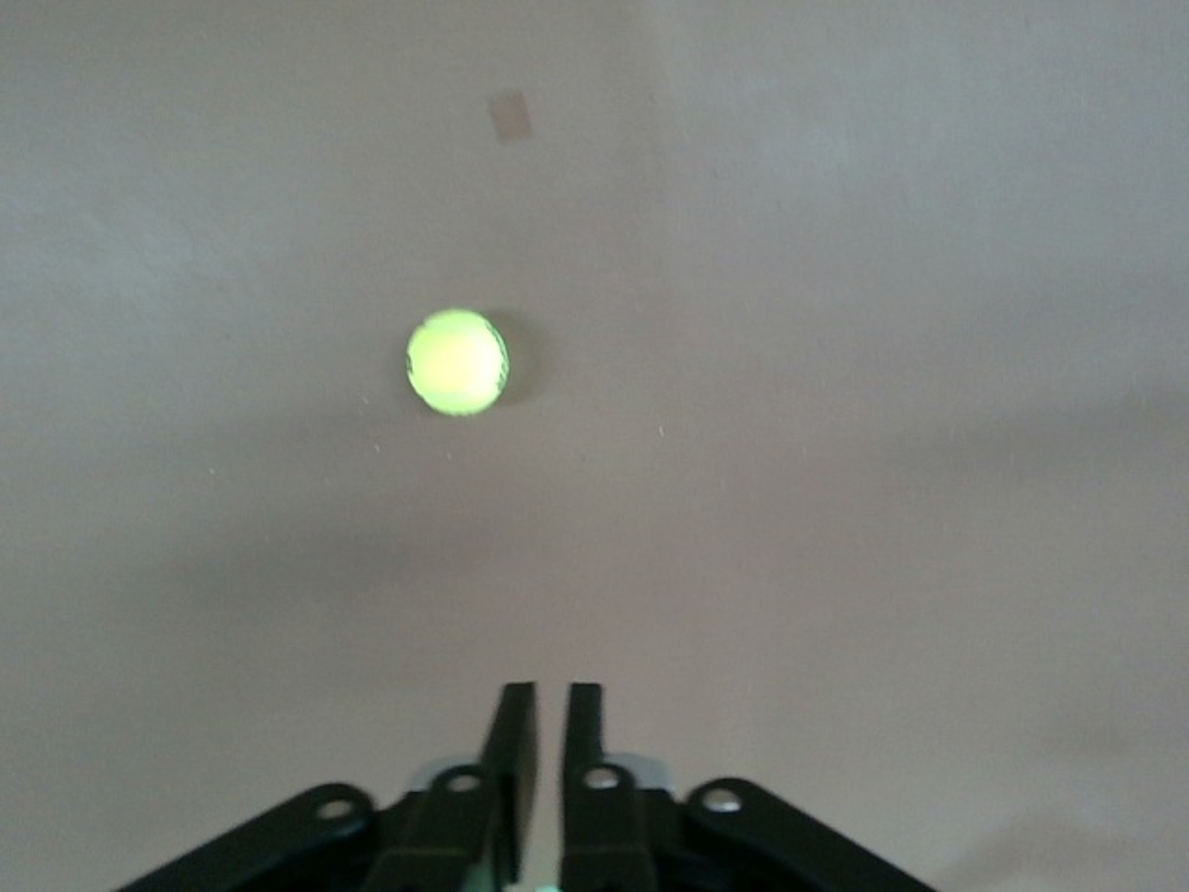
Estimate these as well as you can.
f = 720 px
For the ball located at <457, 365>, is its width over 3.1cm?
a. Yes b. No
a

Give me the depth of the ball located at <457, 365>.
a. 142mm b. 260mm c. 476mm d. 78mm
c

